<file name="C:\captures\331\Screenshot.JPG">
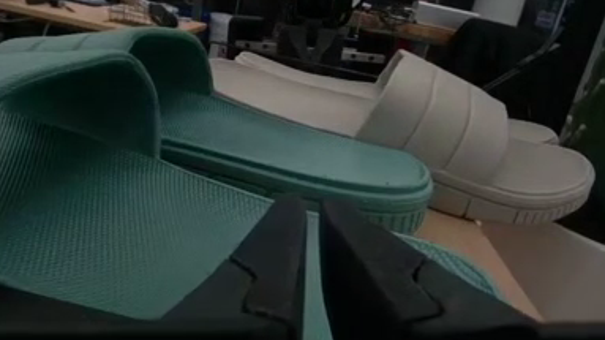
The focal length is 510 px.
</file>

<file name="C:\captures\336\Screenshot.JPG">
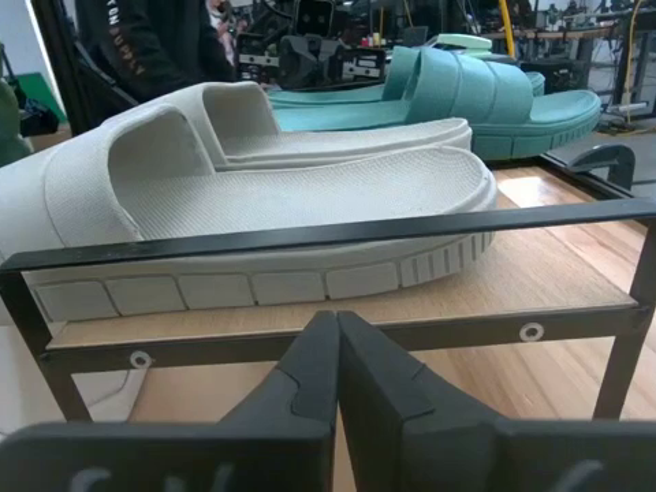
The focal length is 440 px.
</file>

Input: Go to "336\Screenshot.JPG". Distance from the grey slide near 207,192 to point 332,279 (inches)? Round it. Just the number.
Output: 3
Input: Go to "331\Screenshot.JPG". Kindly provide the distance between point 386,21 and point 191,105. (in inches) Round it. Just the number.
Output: 87
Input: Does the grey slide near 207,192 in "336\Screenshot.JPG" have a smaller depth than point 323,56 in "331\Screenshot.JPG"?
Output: Yep.
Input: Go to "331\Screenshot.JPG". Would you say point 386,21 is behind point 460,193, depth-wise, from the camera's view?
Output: Yep.
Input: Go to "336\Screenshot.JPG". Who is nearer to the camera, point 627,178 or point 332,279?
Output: point 332,279
